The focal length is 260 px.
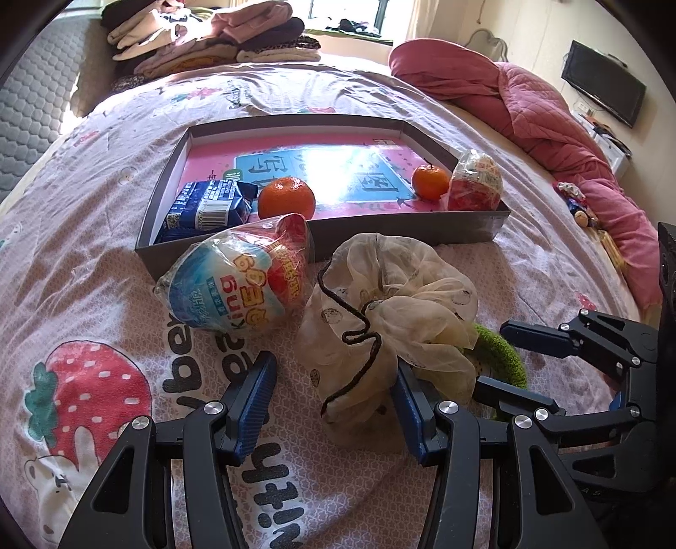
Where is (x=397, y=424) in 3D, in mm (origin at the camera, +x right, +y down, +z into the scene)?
(29, 61, 105)

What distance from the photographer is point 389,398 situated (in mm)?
106

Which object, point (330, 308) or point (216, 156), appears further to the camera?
point (216, 156)

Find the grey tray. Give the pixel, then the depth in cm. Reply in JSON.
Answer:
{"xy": [359, 226], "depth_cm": 15.9}

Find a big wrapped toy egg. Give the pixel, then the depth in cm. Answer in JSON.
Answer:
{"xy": [237, 283], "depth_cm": 10.0}

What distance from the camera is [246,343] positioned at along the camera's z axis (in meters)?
0.129

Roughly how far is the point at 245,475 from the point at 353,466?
0.052m

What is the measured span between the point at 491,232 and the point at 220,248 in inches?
9.00

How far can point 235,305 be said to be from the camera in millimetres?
102

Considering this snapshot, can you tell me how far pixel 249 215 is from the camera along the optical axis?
0.186 metres

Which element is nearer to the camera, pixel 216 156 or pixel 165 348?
pixel 165 348

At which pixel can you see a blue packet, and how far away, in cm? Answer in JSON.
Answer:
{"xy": [211, 202], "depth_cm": 15.5}

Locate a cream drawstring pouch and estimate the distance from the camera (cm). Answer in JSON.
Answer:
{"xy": [389, 312], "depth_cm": 10.4}

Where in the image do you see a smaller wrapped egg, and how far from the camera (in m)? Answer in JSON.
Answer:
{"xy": [475, 181], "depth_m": 0.184}

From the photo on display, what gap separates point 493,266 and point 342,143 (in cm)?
22.6

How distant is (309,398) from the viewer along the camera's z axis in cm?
11.9

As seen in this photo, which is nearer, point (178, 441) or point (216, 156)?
point (178, 441)

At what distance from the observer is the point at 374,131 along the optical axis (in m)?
0.319

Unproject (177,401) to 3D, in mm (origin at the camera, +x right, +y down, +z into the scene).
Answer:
(-78, 56, 105)

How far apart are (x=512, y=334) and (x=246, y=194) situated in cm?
21.8

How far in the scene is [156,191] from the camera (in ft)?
0.516

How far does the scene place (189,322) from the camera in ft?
0.356

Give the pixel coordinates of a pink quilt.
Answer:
(527, 110)
